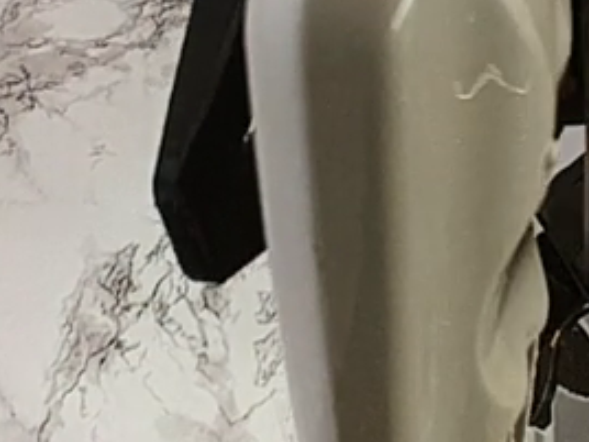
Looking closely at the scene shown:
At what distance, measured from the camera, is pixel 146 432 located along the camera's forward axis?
0.34 m

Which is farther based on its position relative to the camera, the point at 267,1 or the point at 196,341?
the point at 196,341

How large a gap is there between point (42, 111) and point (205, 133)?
1.221ft

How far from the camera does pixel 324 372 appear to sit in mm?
65

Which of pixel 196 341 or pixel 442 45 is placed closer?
pixel 442 45

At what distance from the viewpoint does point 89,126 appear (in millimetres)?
443

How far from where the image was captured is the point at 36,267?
14.17 inches

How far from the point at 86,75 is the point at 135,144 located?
6.1 centimetres

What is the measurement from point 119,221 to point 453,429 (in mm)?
360

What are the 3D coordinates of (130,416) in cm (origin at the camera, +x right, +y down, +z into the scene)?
(-7.7, 9.2, 33.7)

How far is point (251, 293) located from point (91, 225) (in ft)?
0.33

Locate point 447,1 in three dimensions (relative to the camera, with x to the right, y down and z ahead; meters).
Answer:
(0.011, -0.016, 0.050)

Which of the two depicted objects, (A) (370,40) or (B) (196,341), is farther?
(B) (196,341)

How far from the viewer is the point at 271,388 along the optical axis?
0.39 metres

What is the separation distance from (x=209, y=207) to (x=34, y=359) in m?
0.27

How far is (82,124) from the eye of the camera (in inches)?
17.29

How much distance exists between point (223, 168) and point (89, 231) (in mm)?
318

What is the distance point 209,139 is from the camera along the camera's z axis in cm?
9.0

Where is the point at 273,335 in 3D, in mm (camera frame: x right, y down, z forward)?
(-12, 64, 418)

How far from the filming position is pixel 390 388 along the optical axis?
64 mm

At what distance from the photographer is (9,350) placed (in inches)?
12.77
